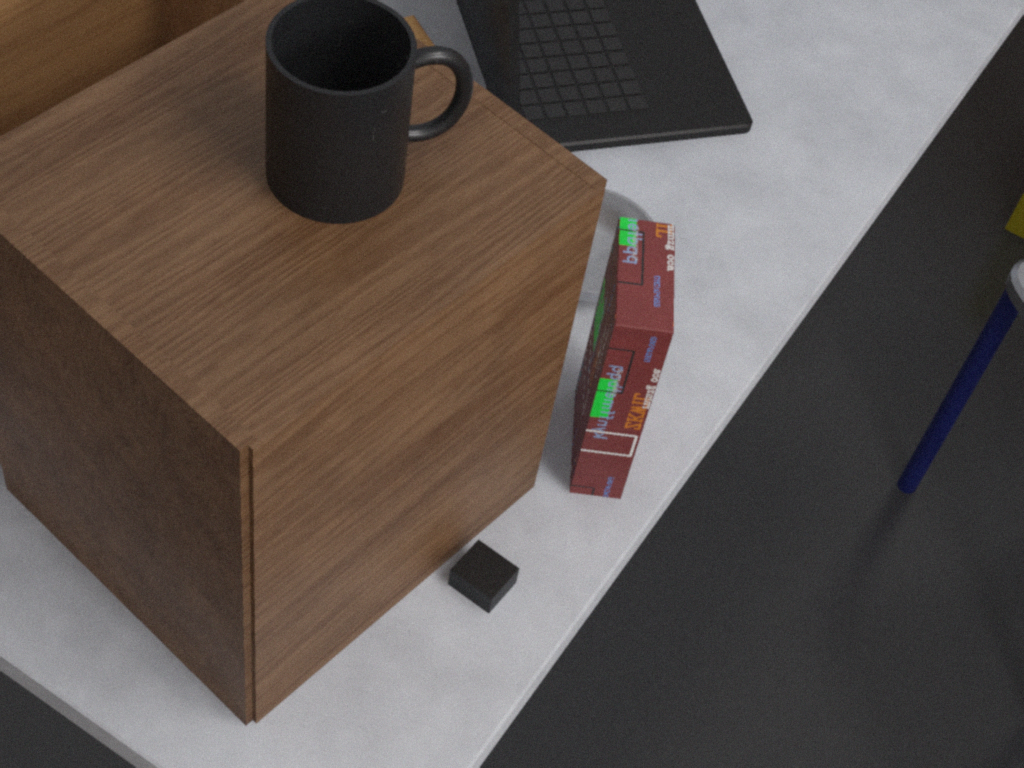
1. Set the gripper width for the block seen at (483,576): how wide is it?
about 0.039 meters
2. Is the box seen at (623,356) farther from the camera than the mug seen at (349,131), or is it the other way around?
the box
